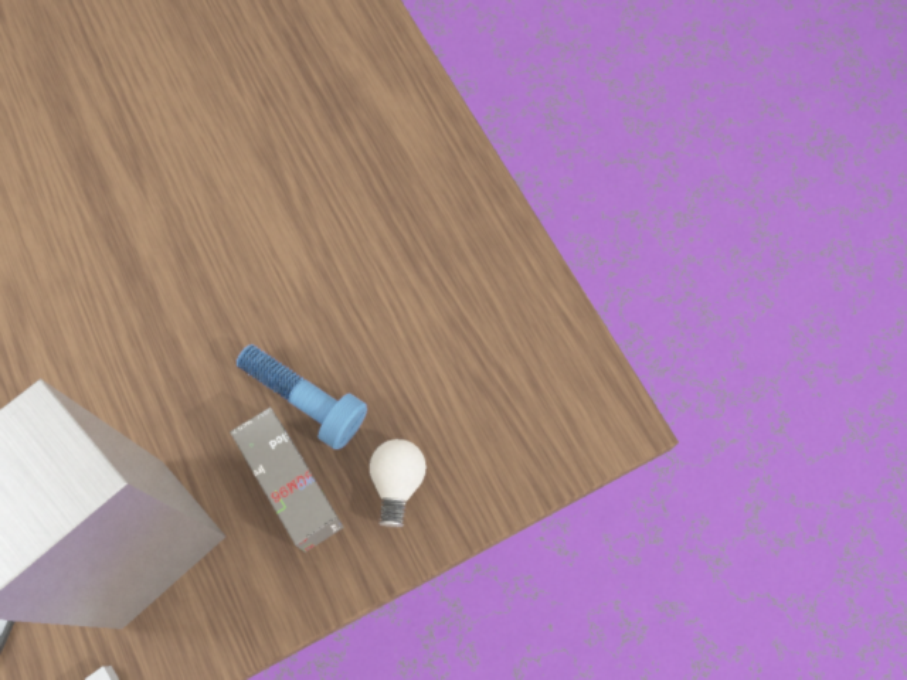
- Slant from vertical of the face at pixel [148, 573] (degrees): 0
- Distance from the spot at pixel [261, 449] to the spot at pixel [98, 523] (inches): 6.3
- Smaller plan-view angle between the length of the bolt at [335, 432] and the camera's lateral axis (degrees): 34
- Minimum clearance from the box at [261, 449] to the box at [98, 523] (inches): 1.6
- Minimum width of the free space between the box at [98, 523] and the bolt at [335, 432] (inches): 3.2
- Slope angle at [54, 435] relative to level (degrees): 0
